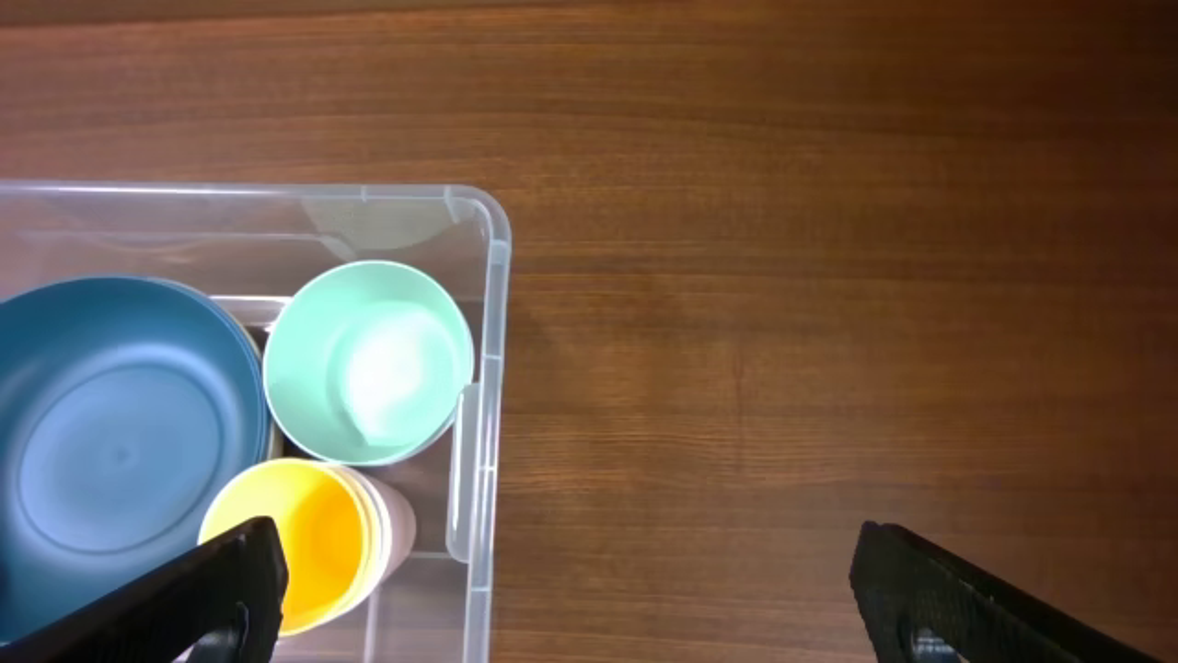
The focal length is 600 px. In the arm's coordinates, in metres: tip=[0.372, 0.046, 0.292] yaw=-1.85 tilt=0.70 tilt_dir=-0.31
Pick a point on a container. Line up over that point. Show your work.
Container: pixel (240, 240)
Going straight down, the gripper lands at: (574, 508)
Error right in the picture ≈ -0.193 m
Error up in the picture ≈ 0.147 m
Picture right, in the arm's axes = (cos(yaw), sin(yaw)) = (cos(-1.85), sin(-1.85)) = (-0.276, -0.961)
Picture up, in the arm's axes = (-sin(yaw), cos(yaw)) = (0.961, -0.276)
Move = error right × picture right + error up × picture up = -0.193 × (-0.276, -0.961) + 0.147 × (0.961, -0.276) = (0.195, 0.145) m
Goal = tip + move = (0.372, 0.046) + (0.195, 0.145) = (0.567, 0.191) m
Length of the move = √(0.195² + 0.145²) = 0.243 m
Lined up before moving (within 0.02 m)? 0.243 ≥ 0.02, so no
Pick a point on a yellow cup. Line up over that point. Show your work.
Yellow cup: pixel (288, 488)
Going straight down, the gripper lands at: (574, 508)
Error right in the picture ≈ -0.133 m
Error up in the picture ≈ 0.010 m
Picture right, in the arm's axes = (cos(yaw), sin(yaw)) = (cos(-1.85), sin(-1.85)) = (-0.276, -0.961)
Picture up, in the arm's axes = (-sin(yaw), cos(yaw)) = (0.961, -0.276)
Move = error right × picture right + error up × picture up = -0.133 × (-0.276, -0.961) + 0.010 × (0.961, -0.276) = (0.046, 0.125) m
Goal = tip + move = (0.372, 0.046) + (0.046, 0.125) = (0.418, 0.171) m
Length of the move = √(0.046² + 0.125²) = 0.133 m
Lined up before moving (within 0.02 m)? 0.133 ≥ 0.02, so no
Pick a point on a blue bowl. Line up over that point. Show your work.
Blue bowl: pixel (133, 402)
Going straight down, the gripper lands at: (574, 508)
Error right in the picture ≈ -0.284 m
Error up in the picture ≈ 0.063 m
Picture right, in the arm's axes = (cos(yaw), sin(yaw)) = (cos(-1.85), sin(-1.85)) = (-0.276, -0.961)
Picture up, in the arm's axes = (-sin(yaw), cos(yaw)) = (0.961, -0.276)
Move = error right × picture right + error up × picture up = -0.284 × (-0.276, -0.961) + 0.063 × (0.961, -0.276) = (0.139, 0.256) m
Goal = tip + move = (0.372, 0.046) + (0.139, 0.256) = (0.511, 0.302) m
Length of the move = √(0.139² + 0.256²) = 0.291 m
Lined up before moving (within 0.02 m)? 0.291 ≥ 0.02, so no
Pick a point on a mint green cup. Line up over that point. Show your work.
Mint green cup: pixel (370, 348)
Going straight down, the gripper lands at: (574, 508)
Error right in the picture ≈ -0.134 m
Error up in the picture ≈ 0.099 m
Picture right, in the arm's axes = (cos(yaw), sin(yaw)) = (cos(-1.85), sin(-1.85)) = (-0.276, -0.961)
Picture up, in the arm's axes = (-sin(yaw), cos(yaw)) = (0.961, -0.276)
Move = error right × picture right + error up × picture up = -0.134 × (-0.276, -0.961) + 0.099 × (0.961, -0.276) = (0.132, 0.101) m
Goal = tip + move = (0.372, 0.046) + (0.132, 0.101) = (0.504, 0.147) m
Length of the move = √(0.132² + 0.101²) = 0.166 m
Lined up before moving (within 0.02 m)? 0.166 ≥ 0.02, so no
